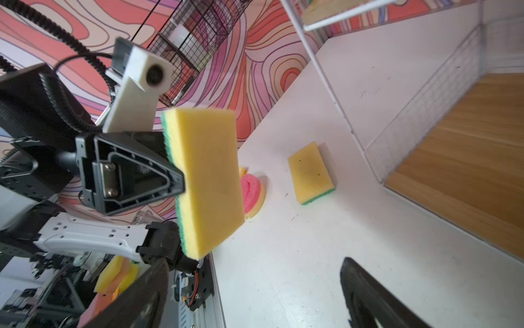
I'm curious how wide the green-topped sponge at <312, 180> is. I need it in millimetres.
70 millimetres
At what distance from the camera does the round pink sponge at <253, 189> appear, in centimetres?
43.2 centimetres
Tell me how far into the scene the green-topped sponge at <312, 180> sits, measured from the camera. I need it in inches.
13.7 inches
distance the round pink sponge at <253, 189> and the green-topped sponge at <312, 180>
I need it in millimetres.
142 millimetres
